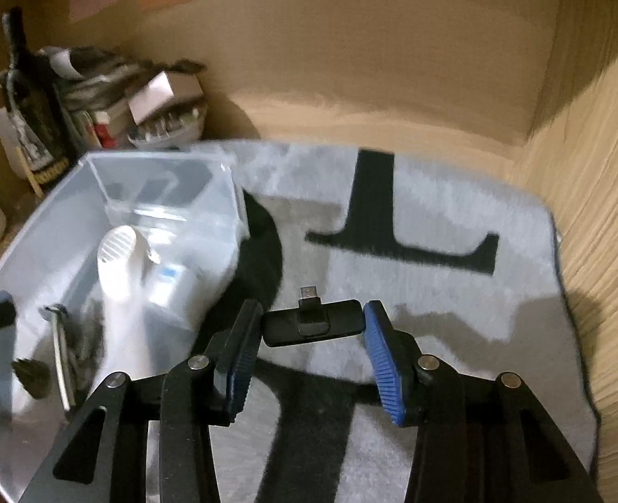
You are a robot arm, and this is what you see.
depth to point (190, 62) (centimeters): 27.2
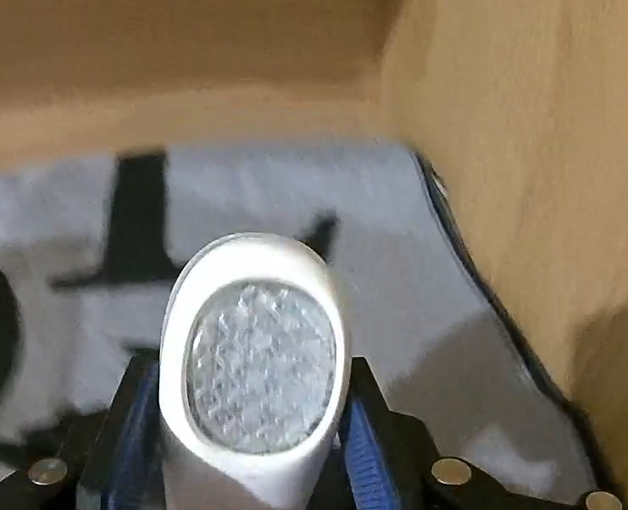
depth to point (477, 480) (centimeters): 7.9
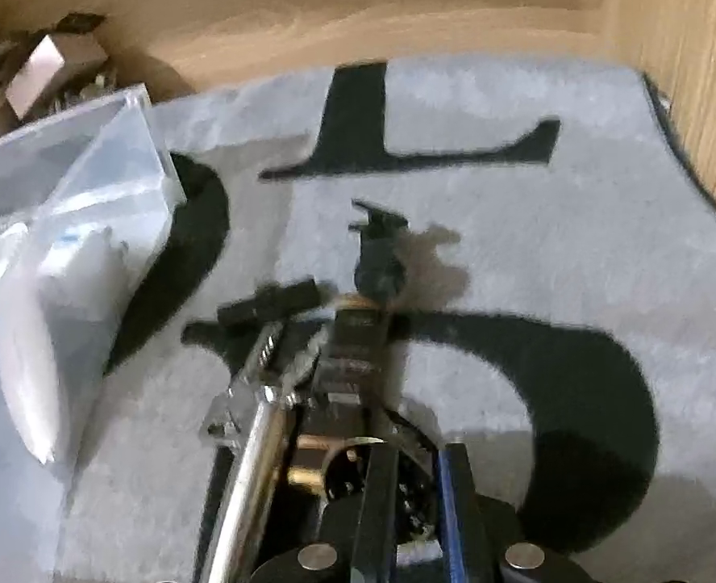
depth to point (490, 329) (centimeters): 17.8
